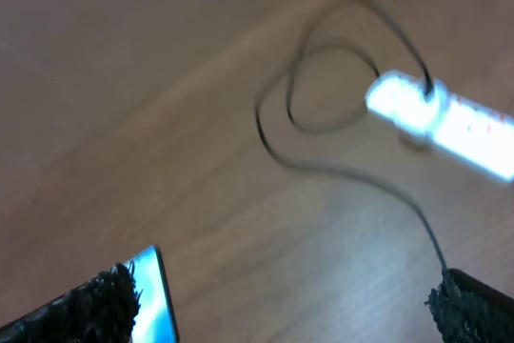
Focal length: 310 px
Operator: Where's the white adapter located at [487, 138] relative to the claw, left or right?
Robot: right
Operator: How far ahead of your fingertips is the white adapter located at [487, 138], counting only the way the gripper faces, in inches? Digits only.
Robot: 11.0
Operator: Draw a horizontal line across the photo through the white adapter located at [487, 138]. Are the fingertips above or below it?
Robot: below
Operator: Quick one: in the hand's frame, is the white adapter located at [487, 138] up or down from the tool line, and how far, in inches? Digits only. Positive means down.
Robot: 1.8
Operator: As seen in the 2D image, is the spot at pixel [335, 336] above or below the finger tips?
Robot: below
